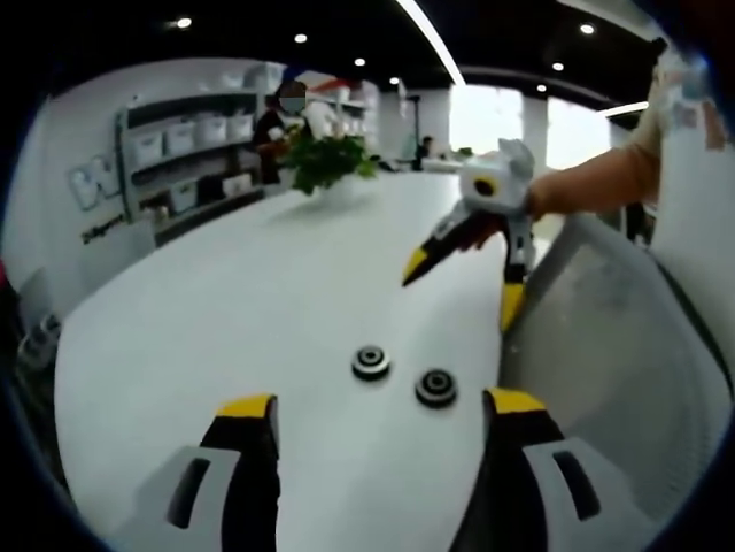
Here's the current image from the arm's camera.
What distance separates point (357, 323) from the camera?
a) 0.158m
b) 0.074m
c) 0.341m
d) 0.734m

c

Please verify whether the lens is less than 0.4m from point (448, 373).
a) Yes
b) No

a

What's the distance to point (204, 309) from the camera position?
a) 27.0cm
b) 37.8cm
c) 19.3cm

b

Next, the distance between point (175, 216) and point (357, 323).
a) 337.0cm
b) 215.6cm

b

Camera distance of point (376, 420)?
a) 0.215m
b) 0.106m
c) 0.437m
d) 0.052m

a

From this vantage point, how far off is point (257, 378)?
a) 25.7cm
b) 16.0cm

a

